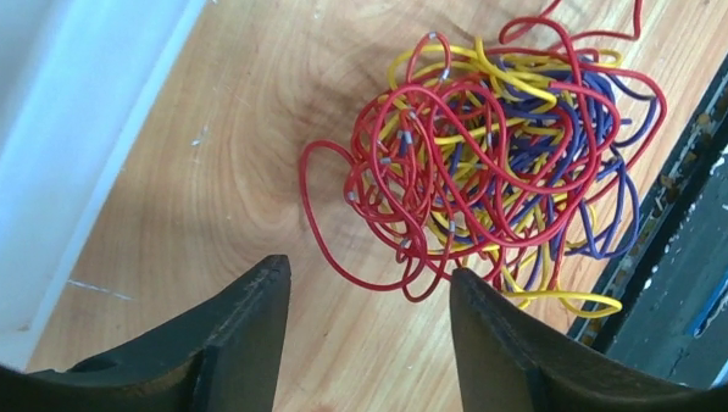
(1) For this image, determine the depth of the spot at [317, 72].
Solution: It's 160 millimetres away.
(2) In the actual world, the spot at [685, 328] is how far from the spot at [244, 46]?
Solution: Somewhere around 292 millimetres.
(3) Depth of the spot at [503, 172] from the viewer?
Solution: Depth: 155 millimetres.
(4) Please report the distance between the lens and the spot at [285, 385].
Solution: I'd estimate 200 millimetres.
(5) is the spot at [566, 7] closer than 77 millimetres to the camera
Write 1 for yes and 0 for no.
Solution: 0
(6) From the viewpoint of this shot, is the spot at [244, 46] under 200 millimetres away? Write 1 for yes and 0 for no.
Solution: 1
